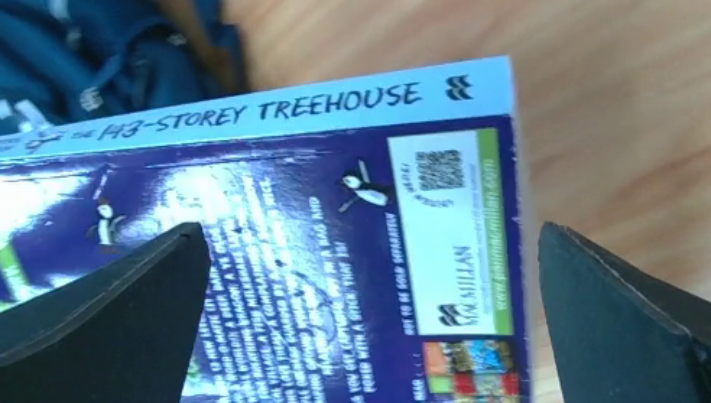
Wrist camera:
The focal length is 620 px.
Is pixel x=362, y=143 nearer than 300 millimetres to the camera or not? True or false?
true

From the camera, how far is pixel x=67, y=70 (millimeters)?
~432 millimetres

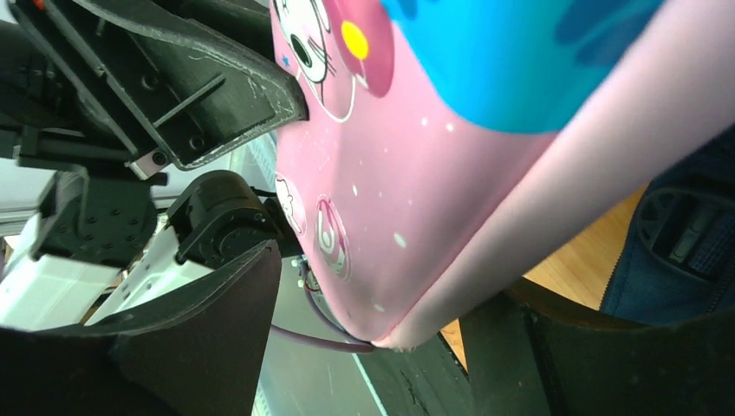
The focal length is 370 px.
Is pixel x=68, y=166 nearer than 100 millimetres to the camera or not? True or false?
false

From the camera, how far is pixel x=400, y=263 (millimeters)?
~91 millimetres

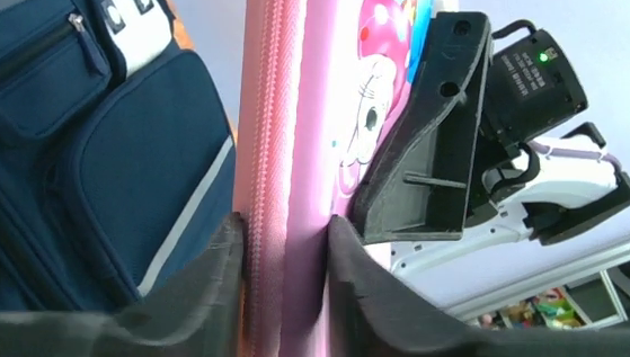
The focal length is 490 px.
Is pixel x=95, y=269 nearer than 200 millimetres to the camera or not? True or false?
false

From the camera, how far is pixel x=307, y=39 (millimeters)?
~119 millimetres

